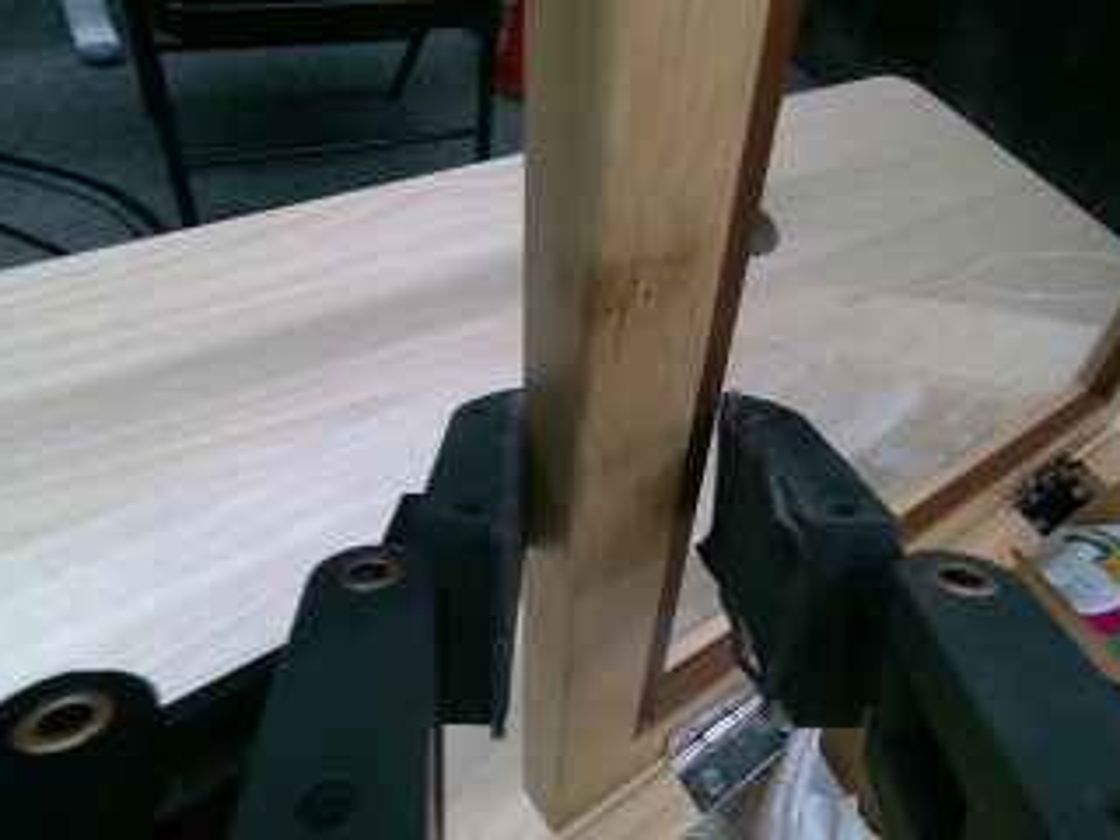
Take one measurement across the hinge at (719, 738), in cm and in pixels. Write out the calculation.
Actual size ≈ 1.8 cm
Edges: (701, 712), (748, 778)
Apparent size = sqrt((748 - 701)^2 + (778 - 712)^2) = 81 px
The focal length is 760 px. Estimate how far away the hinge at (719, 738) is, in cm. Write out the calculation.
Depth = focal length * actual size / apparent size = 760 * 1.8 / 81 = 16.9 cm
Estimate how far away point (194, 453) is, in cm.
25.8
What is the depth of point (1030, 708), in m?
0.055
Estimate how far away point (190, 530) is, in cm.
24.2
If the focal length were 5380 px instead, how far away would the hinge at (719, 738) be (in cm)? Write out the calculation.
Depth = focal length * actual size / apparent size = 5380 * 1.8 / 81 = 119.6 cm
